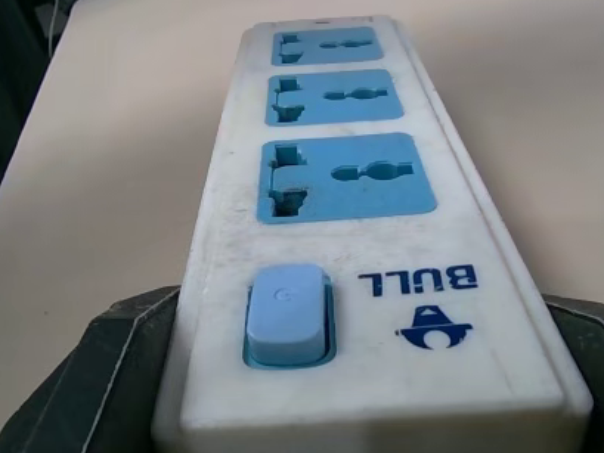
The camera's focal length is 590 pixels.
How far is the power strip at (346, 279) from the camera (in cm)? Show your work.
Actual span ≈ 5.3 cm
Endpoints: (188, 264), (542, 298)
Span in pixels = √((542 - 188)² + (298 - 264)²) = 356 px
Distance from the camera = focal length · actual span / span in pixels = 590 · 5.3 / 356 = 8.8 cm
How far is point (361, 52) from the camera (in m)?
0.163
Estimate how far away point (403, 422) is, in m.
0.069
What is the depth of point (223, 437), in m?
0.070
